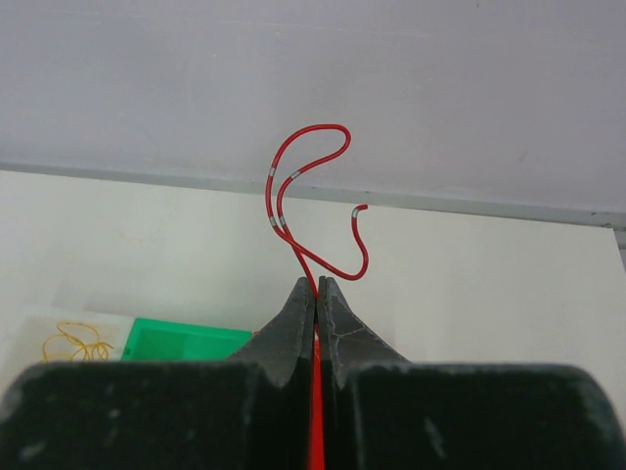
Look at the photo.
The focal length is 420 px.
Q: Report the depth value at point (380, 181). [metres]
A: 0.589
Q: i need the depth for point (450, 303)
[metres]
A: 0.514
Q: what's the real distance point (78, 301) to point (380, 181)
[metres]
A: 0.418
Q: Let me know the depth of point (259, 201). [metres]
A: 0.599
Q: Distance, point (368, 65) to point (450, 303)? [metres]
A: 0.292
